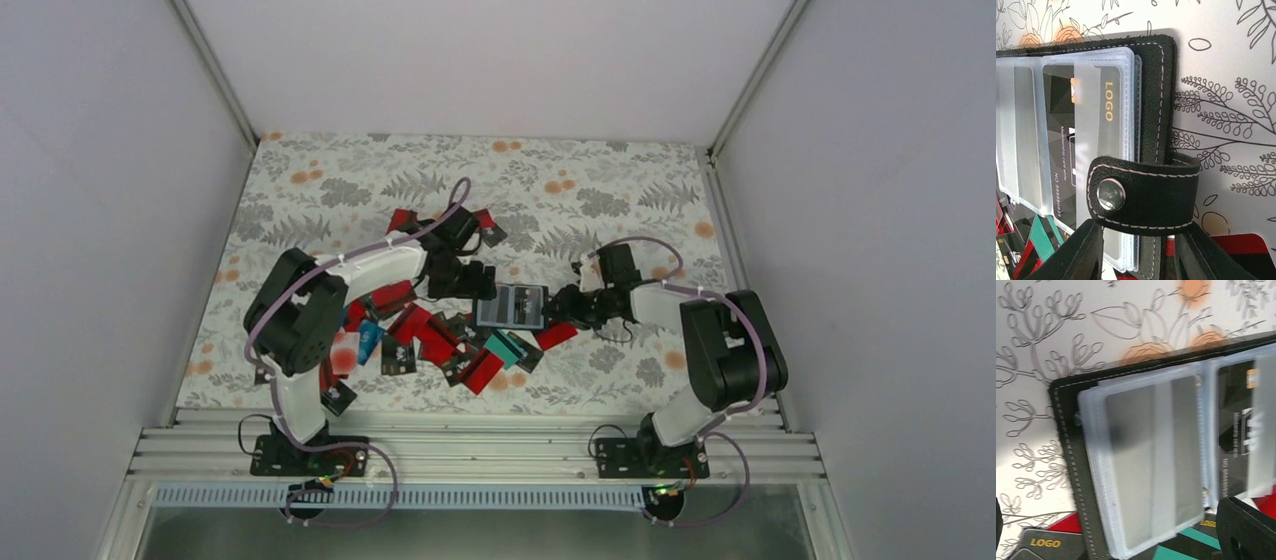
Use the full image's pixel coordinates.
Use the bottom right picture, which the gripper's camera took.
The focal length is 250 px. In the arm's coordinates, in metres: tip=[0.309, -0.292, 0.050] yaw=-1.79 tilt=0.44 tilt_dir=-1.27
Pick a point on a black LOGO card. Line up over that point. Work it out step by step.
Black LOGO card: at (1043, 545)
Going straight down, the gripper lands at: (1083, 474)
Offset right in the picture ~ -0.022 m
Offset up in the picture ~ -0.039 m
Picture right, in the arm's axes = (cos(yaw), sin(yaw)) = (cos(-1.79), sin(-1.79)) = (-0.217, -0.976)
Picture up, in the arm's axes = (-sin(yaw), cos(yaw)) = (0.976, -0.217)
Move = offset right * picture right + offset up * picture up = -0.022 * (-0.217, -0.976) + (-0.039) * (0.976, -0.217) = (-0.033, 0.030) m
Target = tip + move = (0.309, -0.292) + (-0.033, 0.030) = (0.276, -0.262) m
Distance to move = sqrt((-0.033)**2 + 0.030**2) = 0.045 m
Lined up before the move (within 0.02 m)? 0.045 >= 0.02, so no
